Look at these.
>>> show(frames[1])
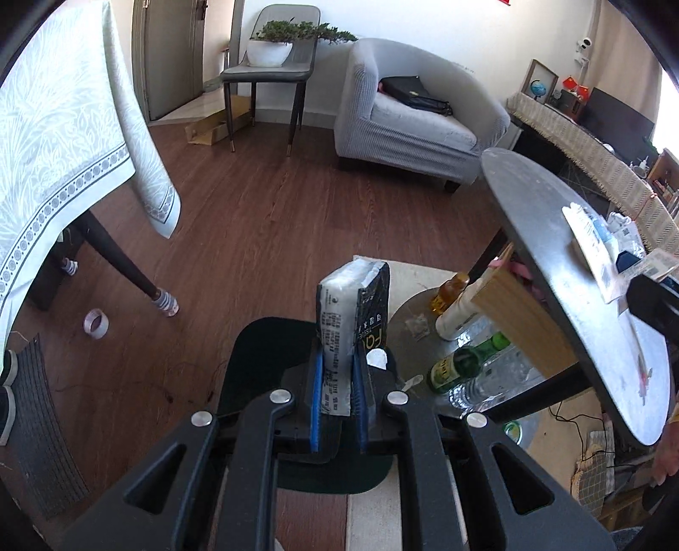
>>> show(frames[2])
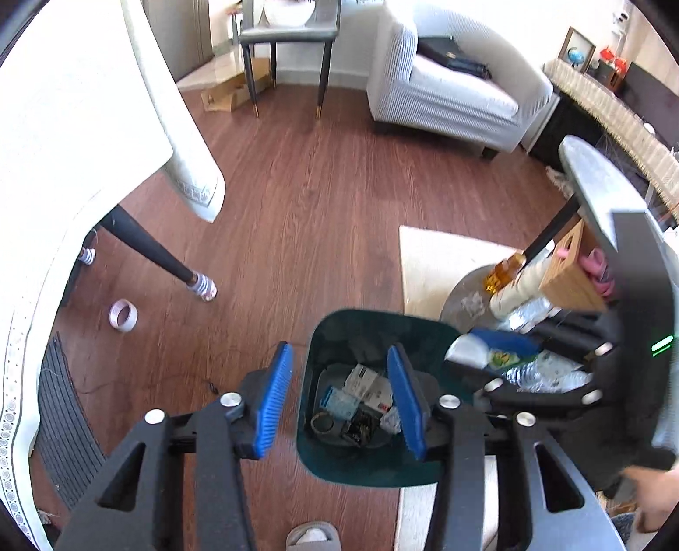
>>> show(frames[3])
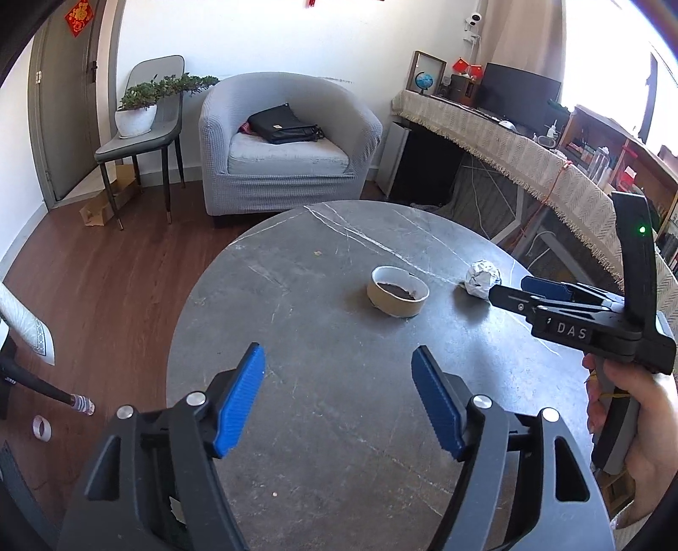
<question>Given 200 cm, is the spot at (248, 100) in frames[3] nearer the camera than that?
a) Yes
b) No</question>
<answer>a</answer>
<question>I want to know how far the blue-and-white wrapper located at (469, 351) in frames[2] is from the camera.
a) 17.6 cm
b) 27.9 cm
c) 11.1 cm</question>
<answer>a</answer>
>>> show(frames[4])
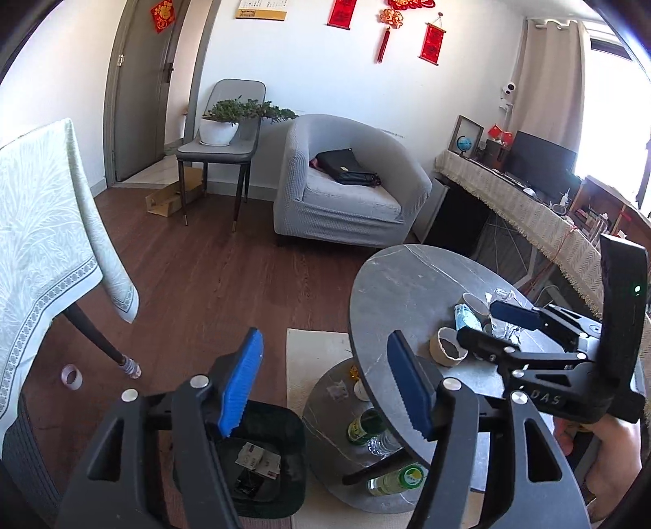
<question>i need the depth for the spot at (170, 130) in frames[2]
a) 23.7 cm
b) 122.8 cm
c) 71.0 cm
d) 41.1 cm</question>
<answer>a</answer>
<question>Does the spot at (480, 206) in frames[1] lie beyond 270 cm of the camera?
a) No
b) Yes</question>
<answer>a</answer>
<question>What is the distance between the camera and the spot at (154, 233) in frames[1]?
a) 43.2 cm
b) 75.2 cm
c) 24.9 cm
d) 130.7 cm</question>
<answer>b</answer>
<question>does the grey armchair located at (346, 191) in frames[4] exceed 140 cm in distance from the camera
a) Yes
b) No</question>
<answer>b</answer>
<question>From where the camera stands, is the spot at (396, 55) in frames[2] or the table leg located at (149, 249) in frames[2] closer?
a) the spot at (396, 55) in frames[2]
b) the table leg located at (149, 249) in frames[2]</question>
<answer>b</answer>
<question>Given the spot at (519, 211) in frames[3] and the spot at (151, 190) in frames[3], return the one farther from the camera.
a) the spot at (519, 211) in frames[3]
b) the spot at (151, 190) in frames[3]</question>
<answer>b</answer>
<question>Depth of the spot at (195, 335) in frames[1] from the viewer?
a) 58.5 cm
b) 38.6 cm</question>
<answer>a</answer>
